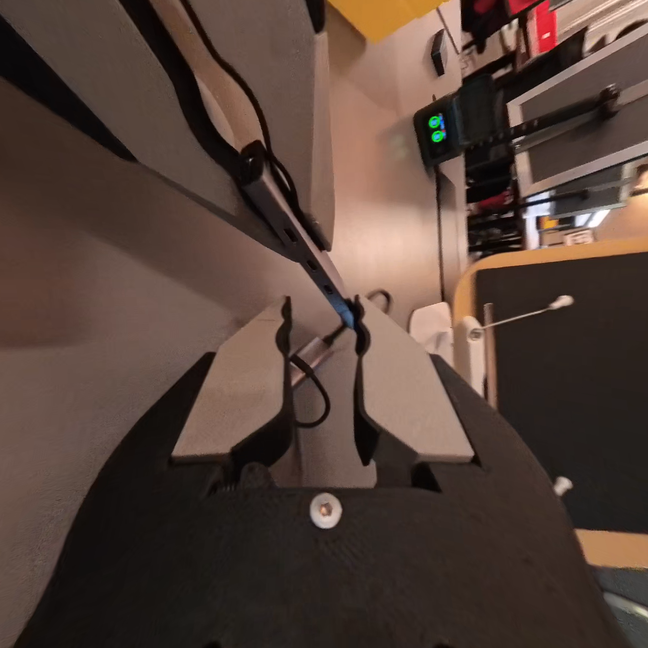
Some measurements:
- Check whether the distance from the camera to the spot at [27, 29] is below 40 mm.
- no
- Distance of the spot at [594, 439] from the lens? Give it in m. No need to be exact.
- 0.28 m
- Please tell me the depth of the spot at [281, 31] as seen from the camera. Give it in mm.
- 65 mm
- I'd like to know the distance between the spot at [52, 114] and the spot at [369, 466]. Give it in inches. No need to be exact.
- 13 in
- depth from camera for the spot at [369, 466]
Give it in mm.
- 293 mm
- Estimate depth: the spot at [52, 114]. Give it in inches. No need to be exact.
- 4 in
